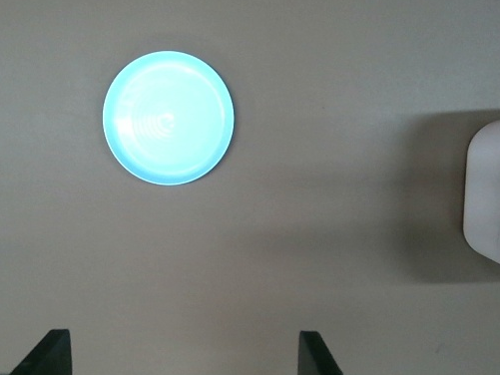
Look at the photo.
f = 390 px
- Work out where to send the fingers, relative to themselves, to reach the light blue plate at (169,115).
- left: 4.8 cm / up: 15.9 cm / forward: 40.9 cm
